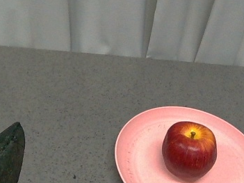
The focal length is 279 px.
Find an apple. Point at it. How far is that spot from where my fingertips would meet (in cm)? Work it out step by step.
Where the fingertips would meet: pixel (139, 130), depth: about 10.2 cm
Apple: pixel (188, 149), depth: about 37.0 cm
Forward = object depth - fingertip depth = 37.0 - 10.2 = 26.8 cm
Right of the fingertips: about 9.3 cm
Down from the fingertips: about 7.4 cm
Distance = sqrt(forward^2 + right^2 + down^2) = sqrt(26.8^2 + 9.3^2 + 7.4^2) = 29.3 cm
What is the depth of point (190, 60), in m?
0.735
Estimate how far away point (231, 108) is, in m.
0.571
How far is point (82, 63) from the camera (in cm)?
69.7
